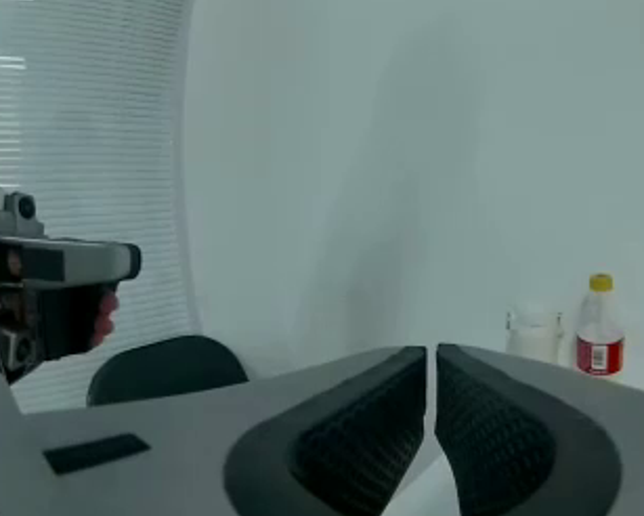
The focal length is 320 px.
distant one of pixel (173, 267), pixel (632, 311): pixel (173, 267)
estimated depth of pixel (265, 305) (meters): 1.093
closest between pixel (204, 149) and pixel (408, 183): pixel (408, 183)
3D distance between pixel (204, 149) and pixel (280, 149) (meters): 0.251
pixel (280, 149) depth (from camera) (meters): 0.950
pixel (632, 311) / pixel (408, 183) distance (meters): 0.441
